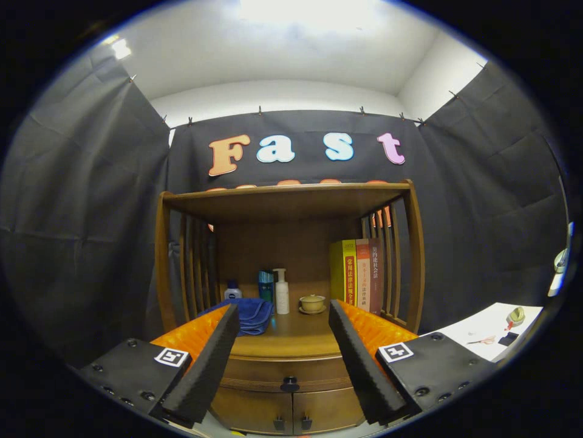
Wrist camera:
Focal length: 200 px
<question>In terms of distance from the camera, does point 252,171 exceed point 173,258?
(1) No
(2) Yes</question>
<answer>(2)</answer>
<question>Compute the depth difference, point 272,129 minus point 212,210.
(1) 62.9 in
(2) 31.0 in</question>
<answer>(2)</answer>
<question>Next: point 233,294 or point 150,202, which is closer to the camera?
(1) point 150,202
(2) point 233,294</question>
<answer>(2)</answer>
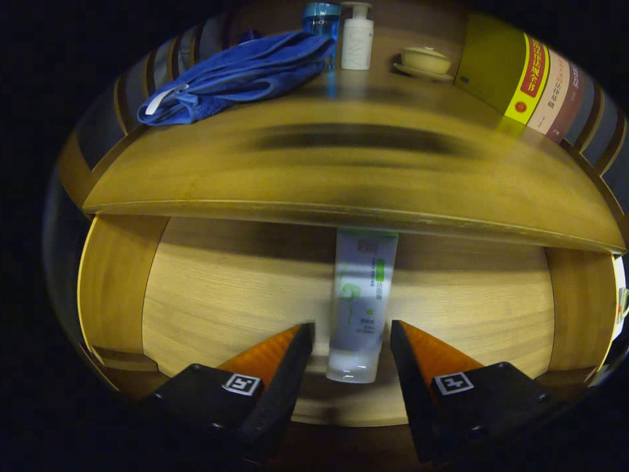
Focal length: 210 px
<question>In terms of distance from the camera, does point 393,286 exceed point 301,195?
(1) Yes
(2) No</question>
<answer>(1)</answer>
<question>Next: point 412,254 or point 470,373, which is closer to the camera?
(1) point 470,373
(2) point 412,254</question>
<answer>(1)</answer>
